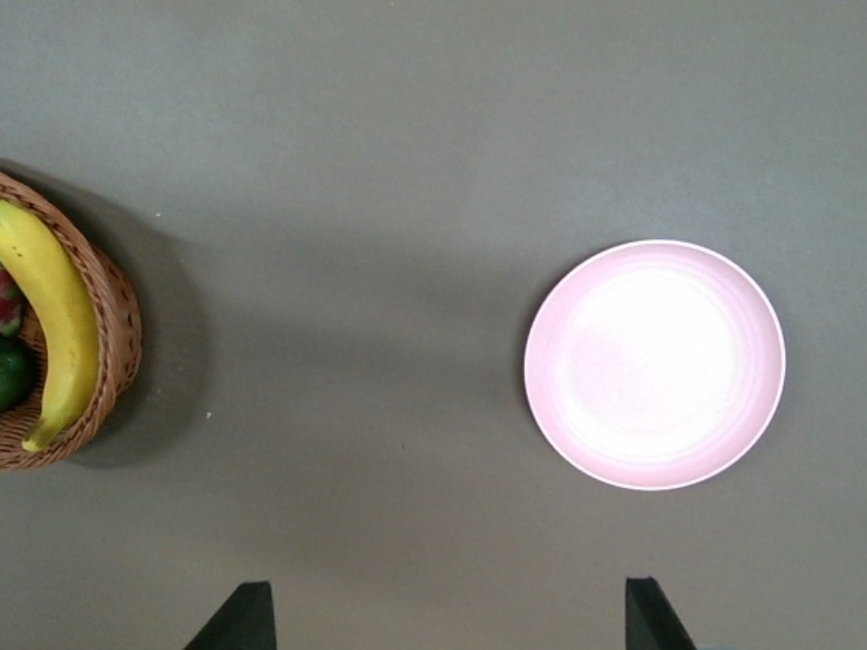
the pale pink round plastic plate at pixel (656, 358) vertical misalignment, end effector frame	3.5 cm up.
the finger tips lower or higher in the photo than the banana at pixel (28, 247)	Lower.
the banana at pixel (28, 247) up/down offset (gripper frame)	11.9 cm up.
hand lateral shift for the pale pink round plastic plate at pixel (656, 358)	14.6 cm to the right.
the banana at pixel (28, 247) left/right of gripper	Left.
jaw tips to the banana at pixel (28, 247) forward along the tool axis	28.1 cm.
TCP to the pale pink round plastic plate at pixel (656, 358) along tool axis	31.3 cm.
